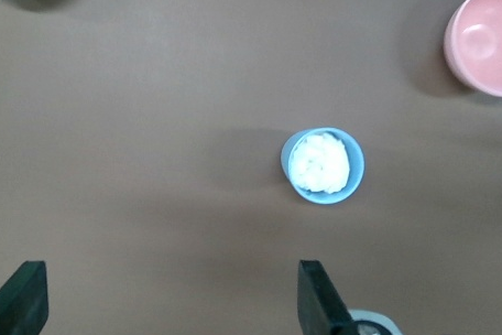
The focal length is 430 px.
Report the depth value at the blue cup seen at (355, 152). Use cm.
49.5 cm
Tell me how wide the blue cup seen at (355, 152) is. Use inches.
3.6 in
